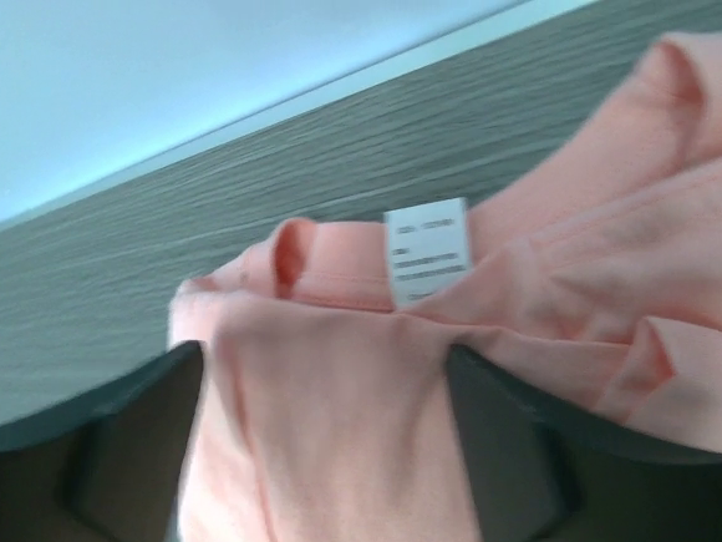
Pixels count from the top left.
State the distance between the gripper fingertips and the pink cloth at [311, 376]. roughly 0.6in
